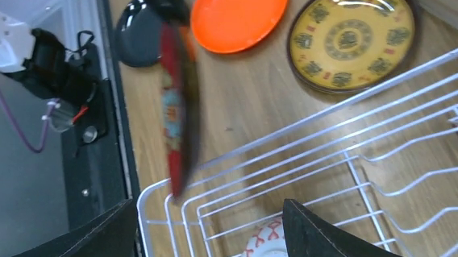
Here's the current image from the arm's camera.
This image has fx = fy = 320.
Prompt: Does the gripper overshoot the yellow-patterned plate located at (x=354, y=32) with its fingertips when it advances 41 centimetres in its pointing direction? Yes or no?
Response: Yes

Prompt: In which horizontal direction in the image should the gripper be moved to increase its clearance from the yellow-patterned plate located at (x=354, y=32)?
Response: Left

